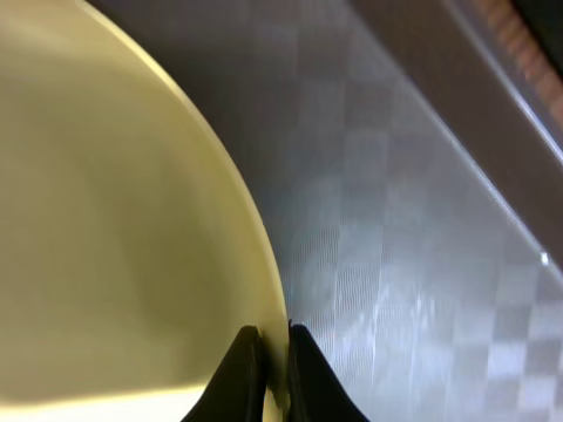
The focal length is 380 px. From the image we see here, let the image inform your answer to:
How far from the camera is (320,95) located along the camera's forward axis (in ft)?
0.317

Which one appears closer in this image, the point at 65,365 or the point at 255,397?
the point at 255,397

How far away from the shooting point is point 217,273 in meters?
0.099

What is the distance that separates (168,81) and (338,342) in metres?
0.084

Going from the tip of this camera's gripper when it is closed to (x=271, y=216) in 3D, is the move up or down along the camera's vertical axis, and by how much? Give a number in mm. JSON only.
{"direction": "up", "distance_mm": 32}

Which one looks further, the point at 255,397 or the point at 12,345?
the point at 12,345

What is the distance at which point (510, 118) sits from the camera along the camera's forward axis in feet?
0.332

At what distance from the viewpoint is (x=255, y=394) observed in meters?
0.068

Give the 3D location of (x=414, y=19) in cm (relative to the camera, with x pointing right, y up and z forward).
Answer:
(3.3, 4.7, 9.4)

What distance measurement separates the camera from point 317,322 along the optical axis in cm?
10.9

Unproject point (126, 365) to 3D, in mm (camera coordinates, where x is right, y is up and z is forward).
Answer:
(-42, -42, 101)

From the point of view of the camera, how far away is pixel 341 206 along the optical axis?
0.103 metres

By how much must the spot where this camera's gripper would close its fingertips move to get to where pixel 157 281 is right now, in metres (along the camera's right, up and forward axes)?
(-0.028, 0.015, 0.004)

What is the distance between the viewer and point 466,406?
122mm

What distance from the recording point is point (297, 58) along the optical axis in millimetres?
94

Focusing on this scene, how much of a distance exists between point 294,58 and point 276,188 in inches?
1.28

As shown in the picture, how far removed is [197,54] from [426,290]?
8.9cm

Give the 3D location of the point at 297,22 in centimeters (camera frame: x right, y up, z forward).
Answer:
(0.4, 4.6, 9.2)

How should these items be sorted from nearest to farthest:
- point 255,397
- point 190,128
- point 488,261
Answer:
1. point 255,397
2. point 190,128
3. point 488,261

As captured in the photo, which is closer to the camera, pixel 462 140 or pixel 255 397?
pixel 255 397

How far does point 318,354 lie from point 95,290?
0.061 meters

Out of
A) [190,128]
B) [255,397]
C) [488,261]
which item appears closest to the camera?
[255,397]

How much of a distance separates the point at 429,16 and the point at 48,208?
0.106 metres

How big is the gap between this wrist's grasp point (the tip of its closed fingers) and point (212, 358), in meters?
0.016

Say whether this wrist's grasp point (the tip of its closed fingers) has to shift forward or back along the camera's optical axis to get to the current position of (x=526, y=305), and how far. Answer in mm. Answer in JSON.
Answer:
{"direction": "forward", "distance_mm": 23}

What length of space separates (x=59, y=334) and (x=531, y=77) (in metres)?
0.143

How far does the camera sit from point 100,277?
0.098m
